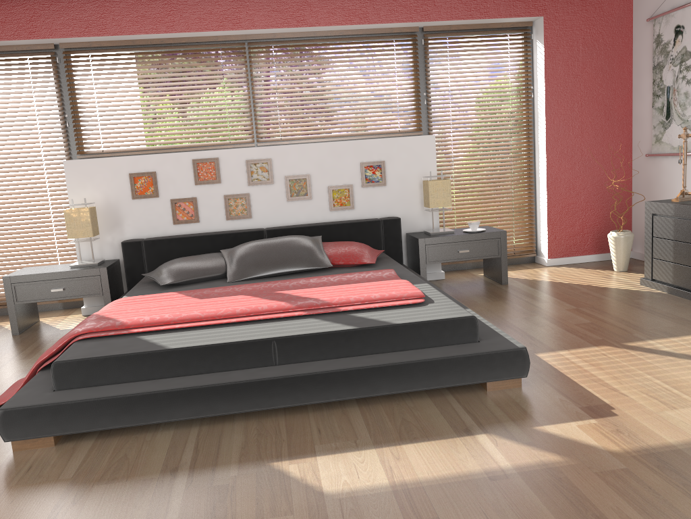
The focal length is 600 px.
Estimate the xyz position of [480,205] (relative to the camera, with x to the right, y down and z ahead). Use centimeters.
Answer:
(120, -48, 532)

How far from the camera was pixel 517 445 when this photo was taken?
213 centimetres

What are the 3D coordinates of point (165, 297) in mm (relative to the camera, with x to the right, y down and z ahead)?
(-1042, 221, 3467)

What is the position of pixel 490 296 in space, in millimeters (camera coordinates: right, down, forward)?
(1055, 267, 4343)

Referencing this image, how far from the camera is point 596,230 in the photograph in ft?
17.4

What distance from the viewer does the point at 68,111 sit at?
15.6 ft

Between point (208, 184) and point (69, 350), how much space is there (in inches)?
89.5

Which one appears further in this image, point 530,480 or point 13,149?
point 13,149

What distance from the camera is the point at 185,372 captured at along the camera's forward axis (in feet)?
8.40

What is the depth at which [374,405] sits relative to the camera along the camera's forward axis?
2572 mm

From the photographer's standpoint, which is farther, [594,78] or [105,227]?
[594,78]

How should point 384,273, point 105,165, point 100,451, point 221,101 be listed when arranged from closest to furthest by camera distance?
point 100,451, point 384,273, point 105,165, point 221,101

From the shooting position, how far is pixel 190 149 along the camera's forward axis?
16.0 ft

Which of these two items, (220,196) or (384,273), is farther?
(220,196)

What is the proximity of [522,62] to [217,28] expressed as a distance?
2610 mm

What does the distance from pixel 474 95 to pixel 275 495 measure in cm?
413

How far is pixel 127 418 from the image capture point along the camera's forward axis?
2.40 m

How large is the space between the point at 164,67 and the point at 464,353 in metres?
3.52

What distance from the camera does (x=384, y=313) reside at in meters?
2.87

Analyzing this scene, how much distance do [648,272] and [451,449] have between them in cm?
286

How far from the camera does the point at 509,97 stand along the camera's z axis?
17.1 feet

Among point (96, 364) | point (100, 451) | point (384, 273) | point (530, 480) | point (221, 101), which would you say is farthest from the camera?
point (221, 101)

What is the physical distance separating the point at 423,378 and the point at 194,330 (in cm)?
109
